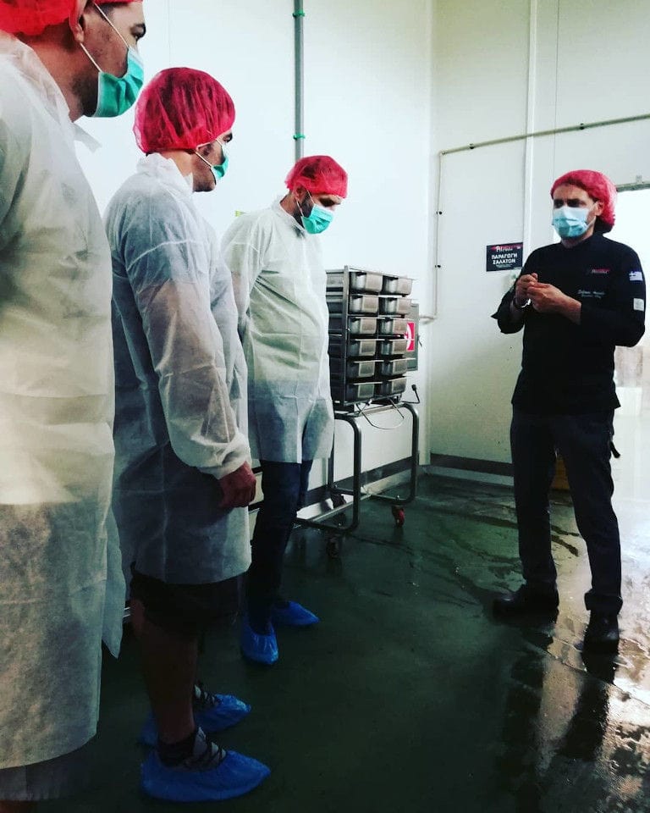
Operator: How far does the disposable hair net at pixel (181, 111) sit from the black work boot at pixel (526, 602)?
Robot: 212.7 cm
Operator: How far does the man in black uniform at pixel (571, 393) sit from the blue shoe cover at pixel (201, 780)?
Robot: 166.5 cm
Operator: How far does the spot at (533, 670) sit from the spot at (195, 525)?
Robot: 136.4 cm
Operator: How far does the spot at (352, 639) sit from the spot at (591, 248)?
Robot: 161.2 cm
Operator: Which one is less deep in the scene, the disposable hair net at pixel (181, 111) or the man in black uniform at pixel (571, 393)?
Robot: The disposable hair net
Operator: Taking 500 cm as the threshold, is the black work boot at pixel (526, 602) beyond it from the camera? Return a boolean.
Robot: False
